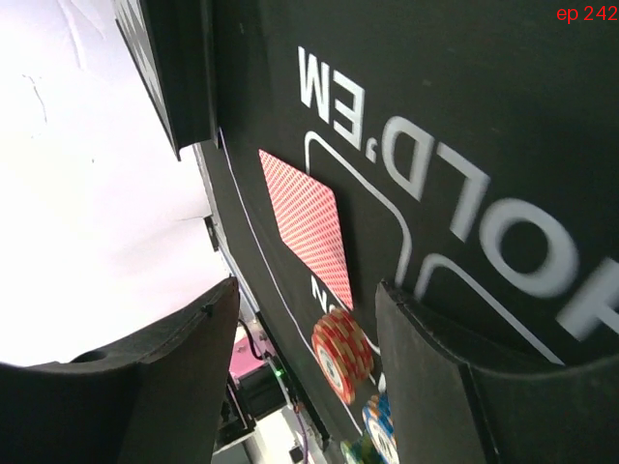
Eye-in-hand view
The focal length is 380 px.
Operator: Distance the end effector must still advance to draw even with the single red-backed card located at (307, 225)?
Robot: 4.9cm more.
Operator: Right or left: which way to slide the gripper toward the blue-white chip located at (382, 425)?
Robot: That's right.
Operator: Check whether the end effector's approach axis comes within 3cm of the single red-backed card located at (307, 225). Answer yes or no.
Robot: Yes.
